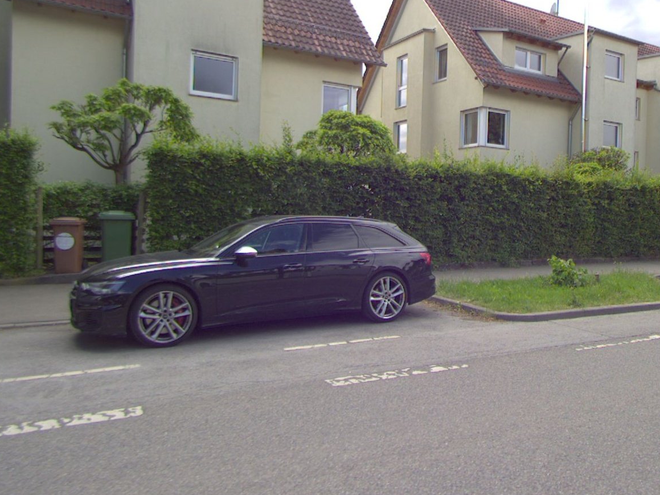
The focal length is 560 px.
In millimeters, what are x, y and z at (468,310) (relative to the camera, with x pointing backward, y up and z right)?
(-8336, -919, 2108)

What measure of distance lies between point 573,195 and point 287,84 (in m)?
8.98

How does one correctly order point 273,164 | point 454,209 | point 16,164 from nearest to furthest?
point 16,164 → point 273,164 → point 454,209

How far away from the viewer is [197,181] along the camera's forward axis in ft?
36.8

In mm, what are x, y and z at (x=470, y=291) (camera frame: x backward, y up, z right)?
(-9194, -717, 2355)

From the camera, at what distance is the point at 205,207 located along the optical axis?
1135cm

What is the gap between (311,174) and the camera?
39.7ft

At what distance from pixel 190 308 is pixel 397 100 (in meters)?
19.2

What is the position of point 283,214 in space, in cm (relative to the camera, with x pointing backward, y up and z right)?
(-1192, 67, -94)

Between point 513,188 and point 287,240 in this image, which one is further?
point 513,188

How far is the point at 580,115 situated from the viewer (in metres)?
20.9

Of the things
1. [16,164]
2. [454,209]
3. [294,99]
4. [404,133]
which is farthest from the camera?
[404,133]

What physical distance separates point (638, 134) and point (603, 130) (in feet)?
8.01

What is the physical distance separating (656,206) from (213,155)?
1390cm

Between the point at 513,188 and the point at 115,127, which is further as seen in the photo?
the point at 513,188

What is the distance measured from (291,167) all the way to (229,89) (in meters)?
4.57

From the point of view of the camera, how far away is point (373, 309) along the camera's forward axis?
26.1 feet

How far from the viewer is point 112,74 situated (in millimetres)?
12304

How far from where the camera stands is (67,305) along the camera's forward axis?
346 inches

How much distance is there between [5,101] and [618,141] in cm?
2076

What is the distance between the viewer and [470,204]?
13754 mm

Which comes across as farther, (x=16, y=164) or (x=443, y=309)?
(x=16, y=164)

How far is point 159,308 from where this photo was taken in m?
6.77
